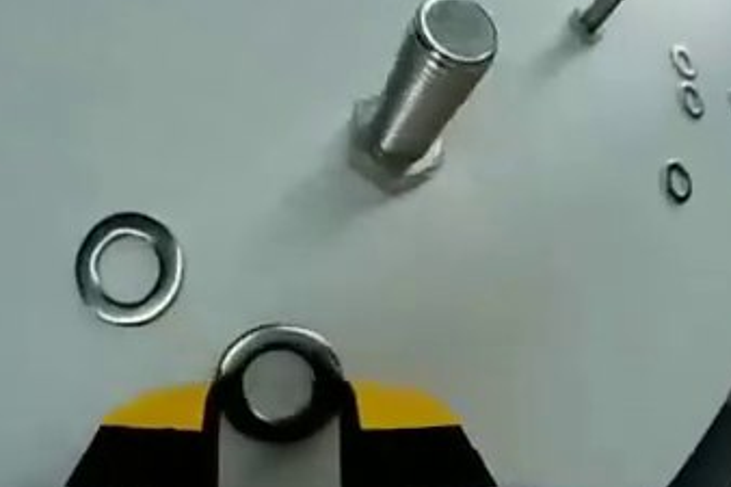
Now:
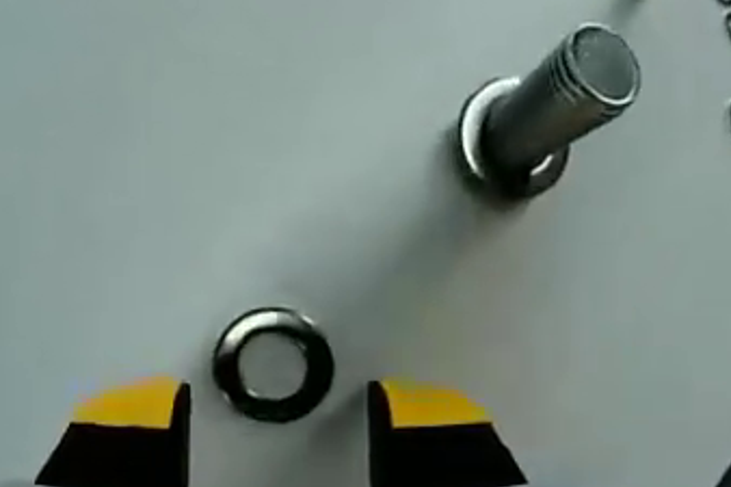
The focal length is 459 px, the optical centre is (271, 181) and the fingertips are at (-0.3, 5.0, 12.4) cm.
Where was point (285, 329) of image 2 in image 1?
[148, 239]
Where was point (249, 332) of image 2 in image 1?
[118, 233]
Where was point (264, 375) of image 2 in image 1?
[121, 278]
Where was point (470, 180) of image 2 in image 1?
[362, 160]
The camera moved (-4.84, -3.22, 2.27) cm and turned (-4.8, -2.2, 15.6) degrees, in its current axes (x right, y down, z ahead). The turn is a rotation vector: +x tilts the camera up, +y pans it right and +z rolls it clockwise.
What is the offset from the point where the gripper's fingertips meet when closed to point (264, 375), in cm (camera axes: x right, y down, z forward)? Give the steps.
Match in image 1: (121, 278)
Lens distortion: too large to triangulate
Depth by eye ≈ 13.2 cm
Right of the camera ≈ -0.2 cm
Down from the camera ≈ 6.0 cm
Offset = (right, down, depth) - fingertips = (-0.2, 6.0, 13.2) - (-0.3, 5.0, 12.4) = (0.1, 1.0, 0.8) cm
If I closed now, would that point be between the fingertips? maybe
